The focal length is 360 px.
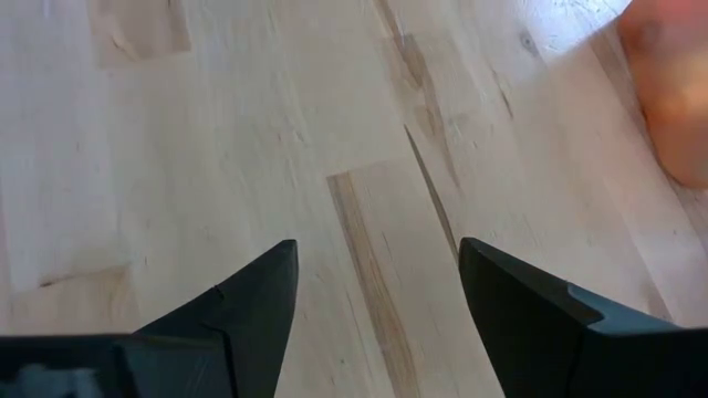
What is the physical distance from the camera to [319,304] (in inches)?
5.79

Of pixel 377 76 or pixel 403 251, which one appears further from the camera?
pixel 377 76

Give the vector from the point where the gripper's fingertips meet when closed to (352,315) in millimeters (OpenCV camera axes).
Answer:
(-10, 31, 38)

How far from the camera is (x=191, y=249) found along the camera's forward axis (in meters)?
0.148

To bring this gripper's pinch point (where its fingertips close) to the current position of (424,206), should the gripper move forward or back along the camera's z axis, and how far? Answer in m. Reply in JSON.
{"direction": "forward", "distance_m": 0.054}

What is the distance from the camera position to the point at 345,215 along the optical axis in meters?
0.158

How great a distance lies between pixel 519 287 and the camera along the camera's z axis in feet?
0.262

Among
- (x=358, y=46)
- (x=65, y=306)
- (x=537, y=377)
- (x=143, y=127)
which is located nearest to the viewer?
(x=537, y=377)

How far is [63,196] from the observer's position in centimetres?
14.8

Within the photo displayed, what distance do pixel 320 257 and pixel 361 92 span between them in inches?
3.23

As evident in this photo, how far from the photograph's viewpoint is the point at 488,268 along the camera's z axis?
0.094 m

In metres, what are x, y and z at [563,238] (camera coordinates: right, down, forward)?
(0.098, 0.020, 0.165)

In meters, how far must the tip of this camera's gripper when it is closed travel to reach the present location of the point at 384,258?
0.047

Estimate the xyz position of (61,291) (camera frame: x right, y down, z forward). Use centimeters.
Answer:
(-11.3, 3.7, 13.9)

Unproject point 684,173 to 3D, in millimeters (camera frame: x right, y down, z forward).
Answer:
(162, -11, 173)

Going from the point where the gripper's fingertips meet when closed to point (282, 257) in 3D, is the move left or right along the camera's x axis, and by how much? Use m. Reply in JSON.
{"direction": "left", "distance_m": 0.029}

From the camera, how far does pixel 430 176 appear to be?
0.549 feet

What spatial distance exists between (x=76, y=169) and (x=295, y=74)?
0.105 m

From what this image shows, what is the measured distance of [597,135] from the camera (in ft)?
0.598

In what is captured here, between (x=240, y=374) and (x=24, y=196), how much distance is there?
14.3 centimetres

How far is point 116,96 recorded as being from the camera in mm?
163

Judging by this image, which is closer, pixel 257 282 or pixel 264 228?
pixel 257 282

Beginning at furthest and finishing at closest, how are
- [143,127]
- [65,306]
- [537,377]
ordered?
[143,127] > [65,306] > [537,377]

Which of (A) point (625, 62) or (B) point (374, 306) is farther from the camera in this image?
(A) point (625, 62)

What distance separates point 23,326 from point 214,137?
0.332ft

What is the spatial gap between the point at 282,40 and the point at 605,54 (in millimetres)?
176

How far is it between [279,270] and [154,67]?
0.137 metres
